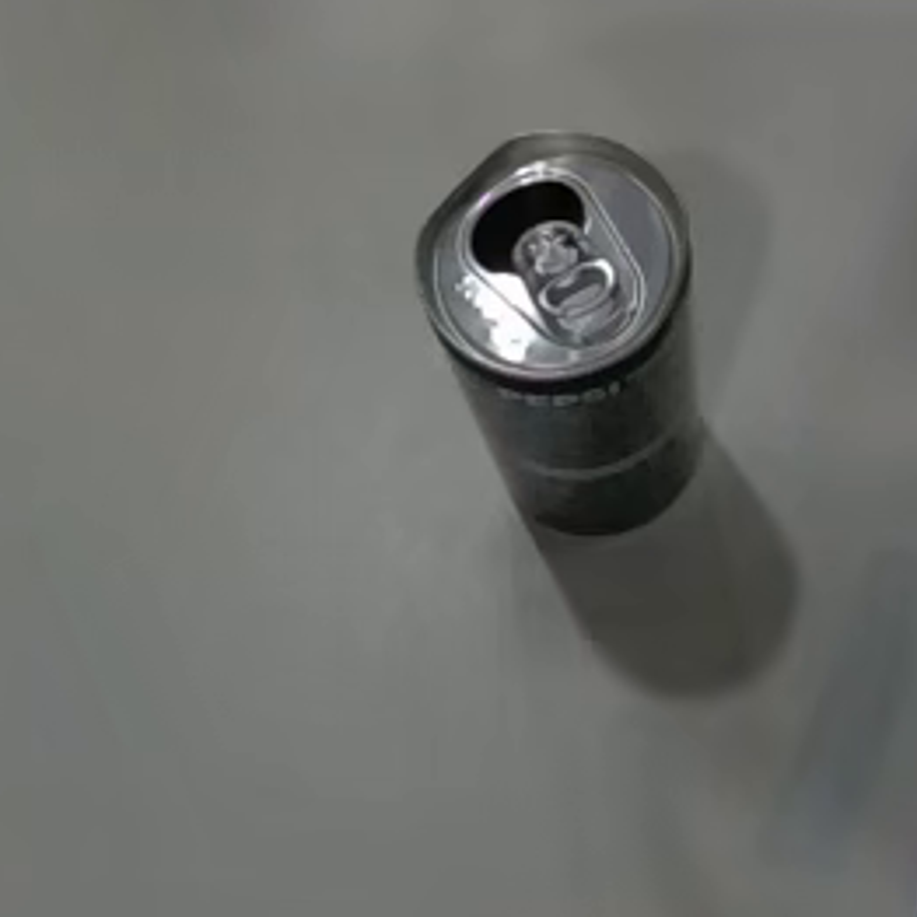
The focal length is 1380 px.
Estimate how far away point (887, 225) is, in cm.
36.0
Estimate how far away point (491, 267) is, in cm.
26.7
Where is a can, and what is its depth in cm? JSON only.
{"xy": [565, 299], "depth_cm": 26.2}
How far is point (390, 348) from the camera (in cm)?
38.0
